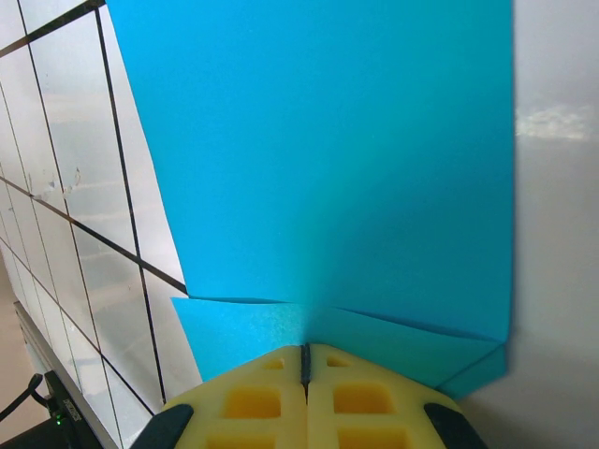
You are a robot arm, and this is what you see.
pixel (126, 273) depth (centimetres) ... 17.9
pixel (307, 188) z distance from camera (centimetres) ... 8.0
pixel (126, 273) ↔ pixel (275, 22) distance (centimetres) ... 14.5
